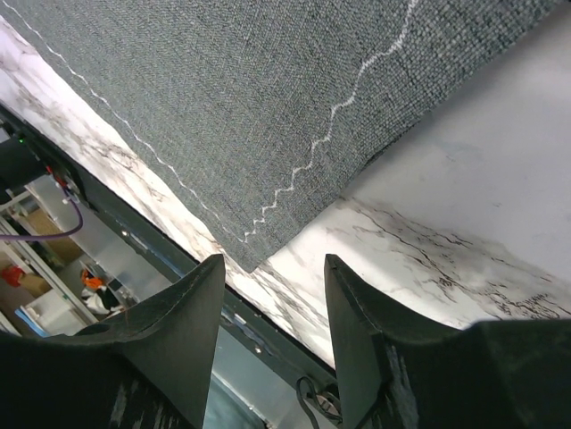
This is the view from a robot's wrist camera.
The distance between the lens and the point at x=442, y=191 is 12.2 centimeters.
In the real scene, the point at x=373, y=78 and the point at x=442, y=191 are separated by 4.6 centimeters, point to point.
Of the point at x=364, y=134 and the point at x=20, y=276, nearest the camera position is the point at x=364, y=134.
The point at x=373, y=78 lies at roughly 11.0 centimeters from the camera.
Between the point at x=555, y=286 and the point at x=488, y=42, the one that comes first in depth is the point at x=488, y=42.
